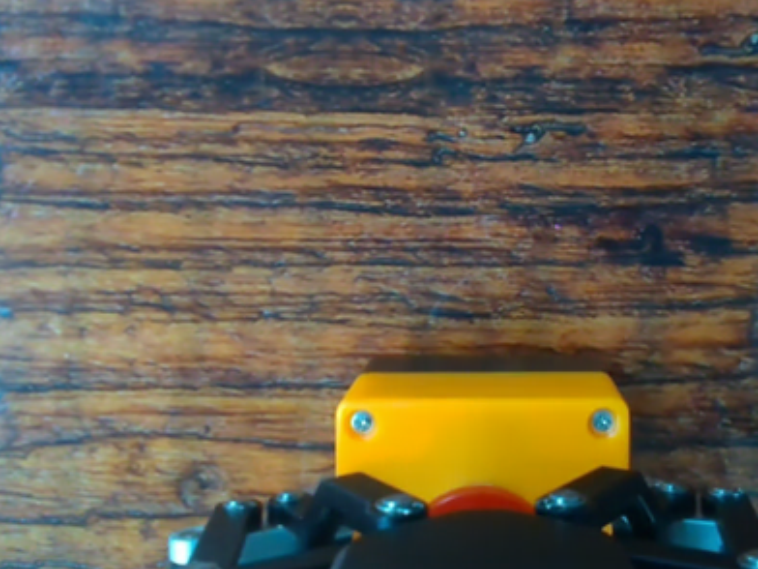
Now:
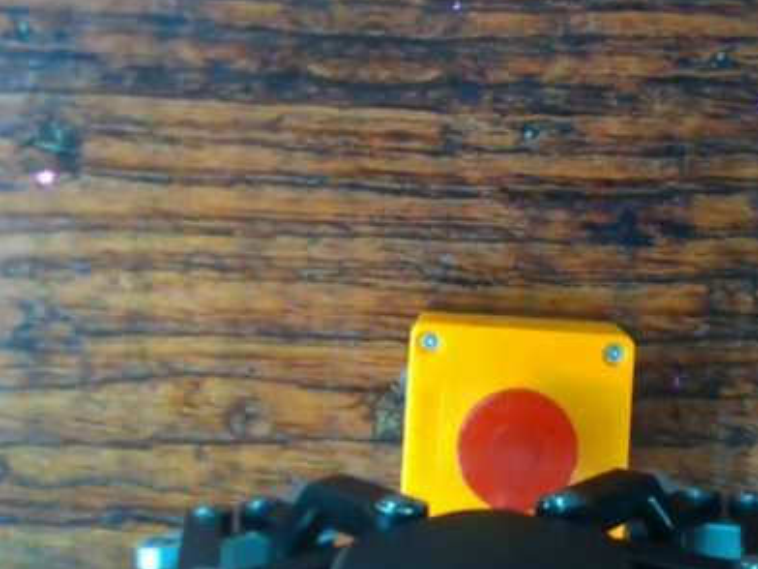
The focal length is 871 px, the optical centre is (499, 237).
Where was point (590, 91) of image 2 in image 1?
[602, 85]
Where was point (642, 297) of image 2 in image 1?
[673, 327]
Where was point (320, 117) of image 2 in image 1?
[282, 125]
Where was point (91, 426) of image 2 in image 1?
[18, 500]
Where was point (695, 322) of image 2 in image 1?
[737, 355]
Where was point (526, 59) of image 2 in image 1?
[525, 49]
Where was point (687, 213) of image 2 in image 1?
[722, 225]
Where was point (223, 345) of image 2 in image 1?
[171, 399]
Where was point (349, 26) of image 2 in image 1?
[314, 17]
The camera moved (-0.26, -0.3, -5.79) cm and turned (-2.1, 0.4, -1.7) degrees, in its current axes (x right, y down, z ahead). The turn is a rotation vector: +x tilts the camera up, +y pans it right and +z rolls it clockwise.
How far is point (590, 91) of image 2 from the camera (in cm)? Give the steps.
Same point in image 1: (602, 85)
Lens distortion: small
With the camera's turn undone = (602, 85) rotated by (2.1, -0.4, 1.7) degrees = (602, 55)
Shift in y = 55 - 91 = -36 px
Pixels from centre = 55 - 237 = -182 px
Depth = (focal length * move down - pixels from centre * move ahead) / shift = (871 * (-0.3) - (-182) * (-5.79)) / (-36) = (-261.3 - 1053.78) / (-36) = -1315.08 / (-36) = 36.5 cm
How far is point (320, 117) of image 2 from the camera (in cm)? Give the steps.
Same point in image 1: (282, 125)
Lens distortion: small
With the camera's turn undone = (282, 125) rotated by (2.1, -0.4, 1.7) degrees = (278, 86)
Shift in x = 278 - 320 = -42 px
Pixels from centre = 278 - 499 = -221 px
Depth = (focal length * move right - pixels from centre * move ahead) / shift = (871 * (-0.26) - (-221) * (-5.79)) / (-42) = (-226.46 - 1279.59) / (-42) = -1506.05 / (-42) = 35.9 cm
